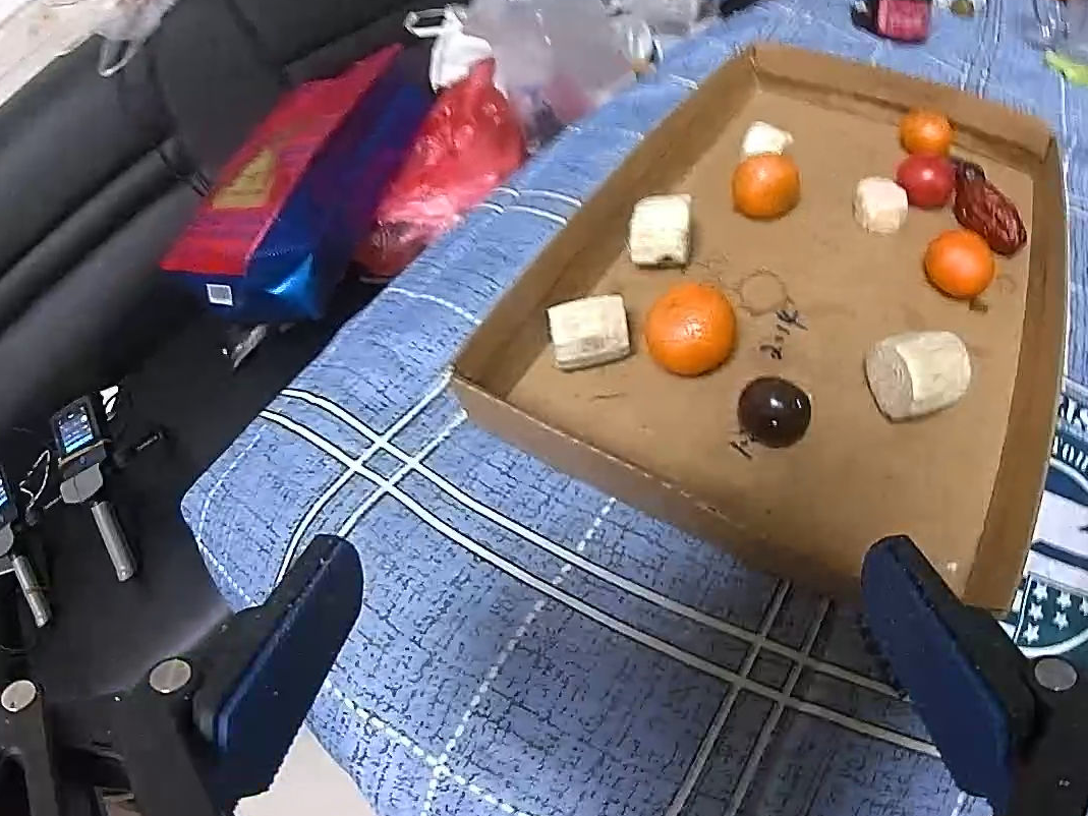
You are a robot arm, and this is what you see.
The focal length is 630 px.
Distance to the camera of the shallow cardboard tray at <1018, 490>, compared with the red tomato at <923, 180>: closer.
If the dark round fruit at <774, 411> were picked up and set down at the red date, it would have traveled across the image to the right.
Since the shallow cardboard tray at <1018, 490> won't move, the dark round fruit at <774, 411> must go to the right in the image to meet it.
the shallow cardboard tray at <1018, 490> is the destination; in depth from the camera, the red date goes closer
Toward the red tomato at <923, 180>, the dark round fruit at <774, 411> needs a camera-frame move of 10.4 cm right, 11.0 cm up and 7.2 cm forward.
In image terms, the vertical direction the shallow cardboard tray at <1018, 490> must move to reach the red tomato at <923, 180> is up.
